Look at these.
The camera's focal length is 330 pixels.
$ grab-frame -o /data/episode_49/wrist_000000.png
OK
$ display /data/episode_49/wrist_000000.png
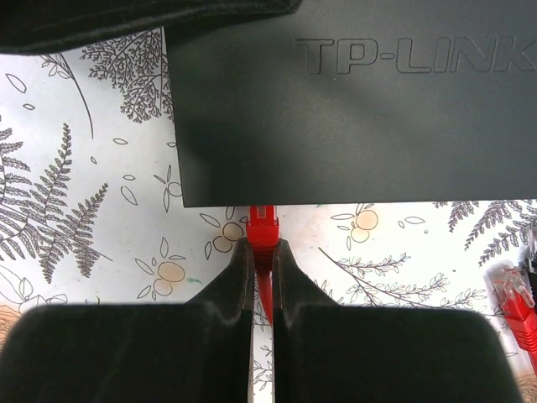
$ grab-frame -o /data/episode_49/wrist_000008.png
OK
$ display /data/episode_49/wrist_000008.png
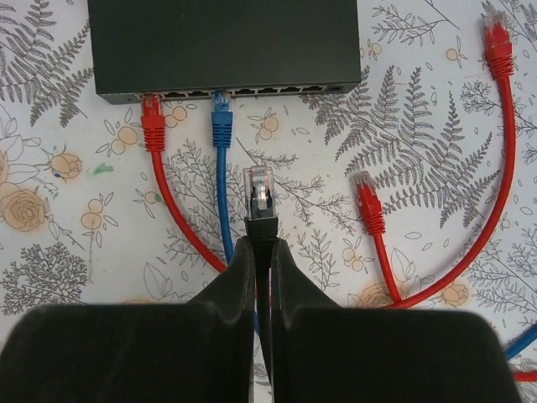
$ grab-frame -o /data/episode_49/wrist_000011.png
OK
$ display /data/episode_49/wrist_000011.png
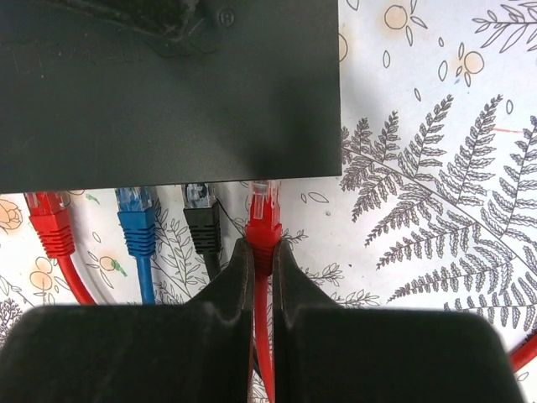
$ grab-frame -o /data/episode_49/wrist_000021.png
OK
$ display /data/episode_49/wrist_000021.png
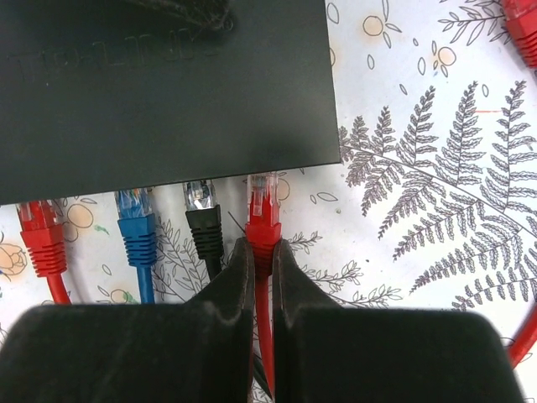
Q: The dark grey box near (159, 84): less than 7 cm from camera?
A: No
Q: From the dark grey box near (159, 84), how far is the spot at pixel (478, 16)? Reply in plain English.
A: The distance separating the dark grey box near (159, 84) and the spot at pixel (478, 16) is roughly 13.2 cm.
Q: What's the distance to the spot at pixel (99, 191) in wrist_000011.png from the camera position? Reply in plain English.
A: Looking through the camera, the spot at pixel (99, 191) in wrist_000011.png is about 15.6 cm away.
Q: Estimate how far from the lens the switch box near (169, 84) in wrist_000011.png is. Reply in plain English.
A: The z-distance from the camera to the switch box near (169, 84) in wrist_000011.png is 11.2 cm.
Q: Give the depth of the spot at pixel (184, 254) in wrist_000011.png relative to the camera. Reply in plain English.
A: The spot at pixel (184, 254) in wrist_000011.png is at a depth of 16.0 cm.
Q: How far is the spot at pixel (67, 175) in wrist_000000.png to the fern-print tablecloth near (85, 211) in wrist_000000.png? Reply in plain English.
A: From the spot at pixel (67, 175) in wrist_000000.png to the fern-print tablecloth near (85, 211) in wrist_000000.png it is 1.7 cm.
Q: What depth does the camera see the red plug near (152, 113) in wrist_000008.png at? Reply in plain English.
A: The red plug near (152, 113) in wrist_000008.png sits 20.1 cm from the camera.
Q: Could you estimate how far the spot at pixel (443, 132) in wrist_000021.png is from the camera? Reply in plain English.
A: Seen from the camera, the spot at pixel (443, 132) in wrist_000021.png lies at a depth of 14.3 cm.
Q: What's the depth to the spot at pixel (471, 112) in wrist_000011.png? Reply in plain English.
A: The scene depth at the spot at pixel (471, 112) in wrist_000011.png is 12.7 cm.
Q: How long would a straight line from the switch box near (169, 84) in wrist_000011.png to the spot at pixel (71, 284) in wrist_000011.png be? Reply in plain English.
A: Straight-line distance, the switch box near (169, 84) in wrist_000011.png to the spot at pixel (71, 284) in wrist_000011.png: 11.2 cm.
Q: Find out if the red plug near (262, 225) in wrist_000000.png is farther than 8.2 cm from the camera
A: Yes
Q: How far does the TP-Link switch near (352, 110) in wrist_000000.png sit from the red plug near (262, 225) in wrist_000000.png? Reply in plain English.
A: distance from the red plug near (262, 225) in wrist_000000.png to the TP-Link switch near (352, 110) in wrist_000000.png is roughly 5.5 cm
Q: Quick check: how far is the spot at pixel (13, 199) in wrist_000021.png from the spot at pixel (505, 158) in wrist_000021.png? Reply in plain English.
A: The spot at pixel (13, 199) in wrist_000021.png and the spot at pixel (505, 158) in wrist_000021.png sit about 20.6 cm from each other.
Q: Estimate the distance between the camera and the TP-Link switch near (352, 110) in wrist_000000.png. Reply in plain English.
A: The image puts the TP-Link switch near (352, 110) in wrist_000000.png at a depth of 10.9 cm.
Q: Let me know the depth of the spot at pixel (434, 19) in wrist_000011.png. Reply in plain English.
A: The spot at pixel (434, 19) in wrist_000011.png has a depth from the camera of 12.0 cm.
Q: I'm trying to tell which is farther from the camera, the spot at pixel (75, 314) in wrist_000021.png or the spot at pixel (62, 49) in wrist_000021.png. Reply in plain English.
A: Seen from the camera, of the spot at pixel (75, 314) in wrist_000021.png and the spot at pixel (62, 49) in wrist_000021.png the further one is the spot at pixel (62, 49) in wrist_000021.png.
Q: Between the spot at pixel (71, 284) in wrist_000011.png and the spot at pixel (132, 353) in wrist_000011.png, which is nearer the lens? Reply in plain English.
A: When the spot at pixel (132, 353) in wrist_000011.png and the spot at pixel (71, 284) in wrist_000011.png are compared by distance to the camera, the closer is the spot at pixel (132, 353) in wrist_000011.png.
